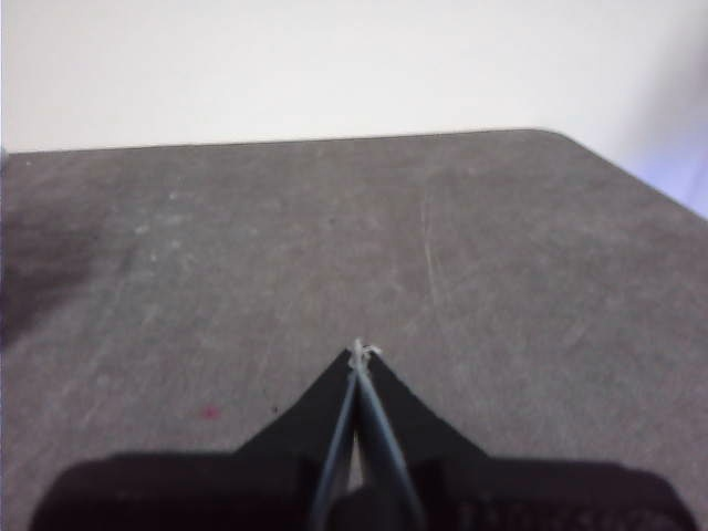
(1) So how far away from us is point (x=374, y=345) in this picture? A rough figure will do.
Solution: 13 in
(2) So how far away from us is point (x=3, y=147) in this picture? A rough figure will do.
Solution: 27 in
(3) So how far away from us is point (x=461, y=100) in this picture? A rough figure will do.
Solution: 30 in
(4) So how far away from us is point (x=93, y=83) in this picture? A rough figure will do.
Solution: 26 in
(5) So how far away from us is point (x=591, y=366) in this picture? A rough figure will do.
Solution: 13 in
